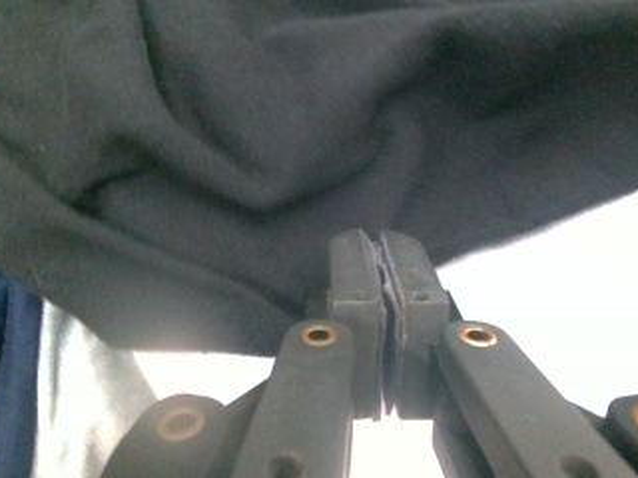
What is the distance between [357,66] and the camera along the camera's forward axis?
15.4 centimetres

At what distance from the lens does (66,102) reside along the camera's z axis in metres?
0.163

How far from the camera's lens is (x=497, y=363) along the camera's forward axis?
6.4cm

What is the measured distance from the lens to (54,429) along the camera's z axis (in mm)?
204

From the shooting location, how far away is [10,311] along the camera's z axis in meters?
0.209

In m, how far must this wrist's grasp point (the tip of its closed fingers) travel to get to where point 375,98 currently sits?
0.071

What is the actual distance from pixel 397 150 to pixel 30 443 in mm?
211

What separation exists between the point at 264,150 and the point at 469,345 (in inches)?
4.09

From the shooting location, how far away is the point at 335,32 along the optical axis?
16.3 cm

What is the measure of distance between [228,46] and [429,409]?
146 millimetres

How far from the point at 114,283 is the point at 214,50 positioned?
0.092 meters

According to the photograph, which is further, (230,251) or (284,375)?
(230,251)

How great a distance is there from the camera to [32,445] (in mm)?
204

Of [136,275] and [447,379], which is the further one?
[136,275]

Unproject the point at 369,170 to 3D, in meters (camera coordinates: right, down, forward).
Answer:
(0.019, -0.026, 0.160)

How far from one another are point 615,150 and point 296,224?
12.7 centimetres

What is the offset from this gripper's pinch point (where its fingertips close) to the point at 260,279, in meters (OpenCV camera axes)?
(-0.032, 0.008, 0.036)

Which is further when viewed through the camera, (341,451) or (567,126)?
(567,126)

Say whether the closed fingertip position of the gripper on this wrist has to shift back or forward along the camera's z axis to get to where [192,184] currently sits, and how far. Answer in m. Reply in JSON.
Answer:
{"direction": "forward", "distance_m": 0.040}

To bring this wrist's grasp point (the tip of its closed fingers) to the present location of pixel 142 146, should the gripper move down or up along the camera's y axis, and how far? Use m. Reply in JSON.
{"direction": "up", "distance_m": 0.038}

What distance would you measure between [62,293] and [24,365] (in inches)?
3.17

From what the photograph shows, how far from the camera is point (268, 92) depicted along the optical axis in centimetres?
16.0

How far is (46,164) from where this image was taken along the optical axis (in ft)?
0.525

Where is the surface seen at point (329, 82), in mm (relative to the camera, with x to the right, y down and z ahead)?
(4, -57, 158)

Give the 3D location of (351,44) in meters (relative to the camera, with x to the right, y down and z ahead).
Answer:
(0.012, -0.072, 0.160)
